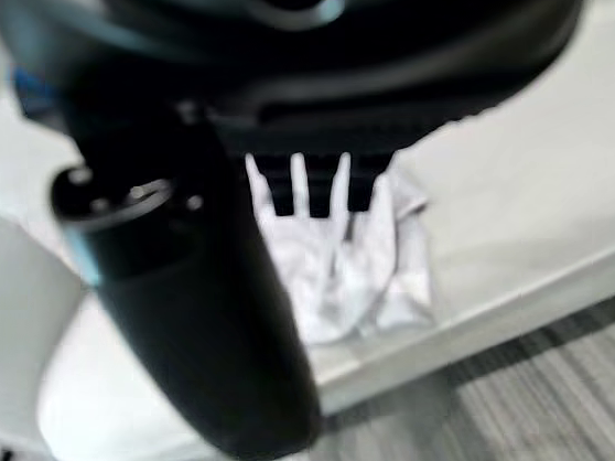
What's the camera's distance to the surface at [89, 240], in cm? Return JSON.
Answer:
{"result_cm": 4.9}
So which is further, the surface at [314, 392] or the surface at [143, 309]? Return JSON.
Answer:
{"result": "surface at [314, 392]"}
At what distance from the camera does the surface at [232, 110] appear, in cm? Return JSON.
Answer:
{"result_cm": 5.3}
